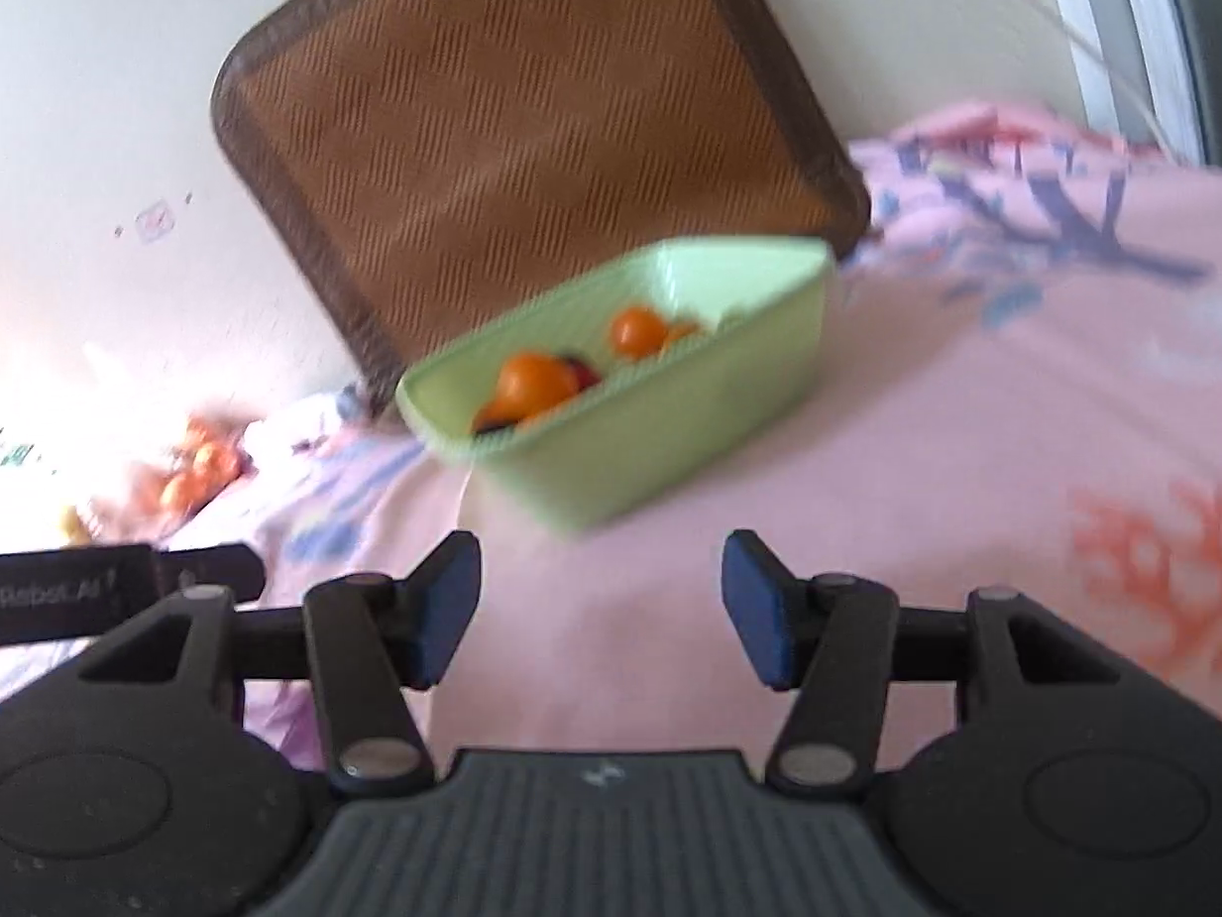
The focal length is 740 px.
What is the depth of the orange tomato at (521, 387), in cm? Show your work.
True size ≈ 3.4 cm
Endpoints: (494, 400), (568, 366)
Apparent size = √((568 - 494)² + (400 - 366)²) = 81 px
Distance = focal length × true size / apparent size = 740 × 3.4 / 81 = 31.1 cm
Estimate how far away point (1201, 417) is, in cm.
17.0
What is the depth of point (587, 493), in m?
0.255
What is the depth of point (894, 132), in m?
0.498
